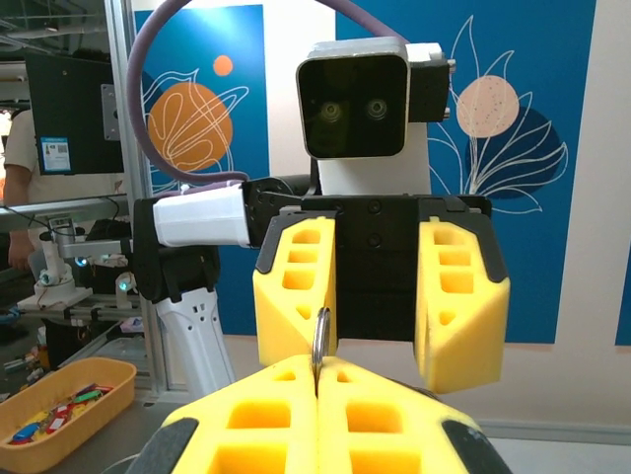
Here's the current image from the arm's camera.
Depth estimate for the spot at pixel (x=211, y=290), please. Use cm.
I'd say 47.1 centimetres.

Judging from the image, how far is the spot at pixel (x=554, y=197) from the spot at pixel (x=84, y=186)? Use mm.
I'd say 943 millimetres.

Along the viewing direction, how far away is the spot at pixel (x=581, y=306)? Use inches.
The camera is 28.0 inches from the spot at pixel (x=581, y=306).

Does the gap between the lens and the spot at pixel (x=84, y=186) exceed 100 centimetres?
no

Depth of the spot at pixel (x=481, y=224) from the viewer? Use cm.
Estimated at 14.7 centimetres.

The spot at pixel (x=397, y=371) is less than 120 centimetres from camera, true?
yes

